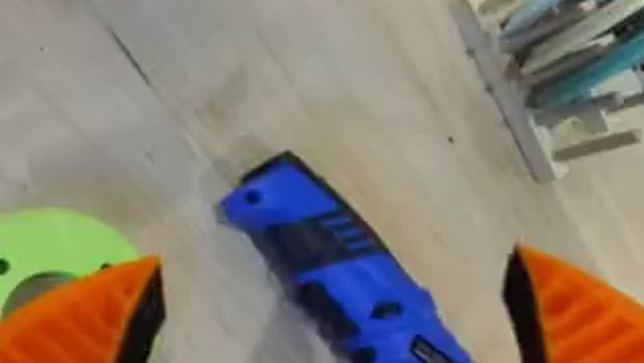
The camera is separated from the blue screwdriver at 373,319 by 13in.
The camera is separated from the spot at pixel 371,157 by 16in.
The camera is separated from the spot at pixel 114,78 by 13in.
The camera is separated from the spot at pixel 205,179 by 14in.
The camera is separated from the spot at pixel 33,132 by 12in.
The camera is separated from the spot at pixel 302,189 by 13in.
